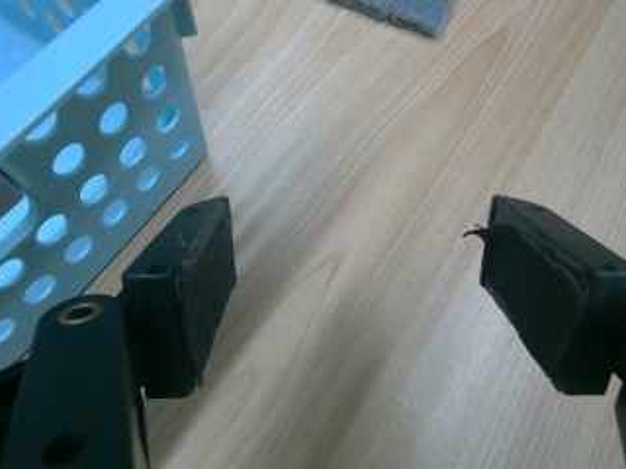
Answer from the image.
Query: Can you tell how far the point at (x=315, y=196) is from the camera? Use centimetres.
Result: Maybe 16.5 cm.
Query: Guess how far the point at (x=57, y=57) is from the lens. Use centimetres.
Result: 8.0 cm or so.
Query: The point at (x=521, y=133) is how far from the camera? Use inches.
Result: Close to 7.1 in.
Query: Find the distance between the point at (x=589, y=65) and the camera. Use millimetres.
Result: The point at (x=589, y=65) sits about 195 mm away.
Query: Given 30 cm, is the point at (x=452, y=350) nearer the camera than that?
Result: yes
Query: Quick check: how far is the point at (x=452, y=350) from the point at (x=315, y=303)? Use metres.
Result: Estimated: 0.050 m.
